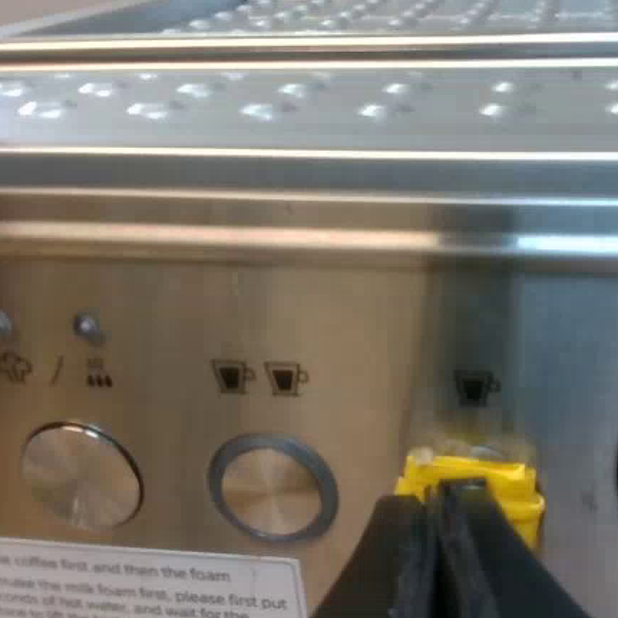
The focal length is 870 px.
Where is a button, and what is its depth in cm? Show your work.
Pixel: (76, 471)
Edge pixels: (35, 433), (129, 518)
Span in the image = sqrt((129 - 35)**2 + (518 - 433)**2) = 127 px
True span ~ 1.9 cm
Distance = focal length * true span / span in the image = 870 * 1.9 / 127 = 13.0 cm
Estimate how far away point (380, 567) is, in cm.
9.3
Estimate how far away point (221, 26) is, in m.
0.275
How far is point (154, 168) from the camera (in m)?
0.115
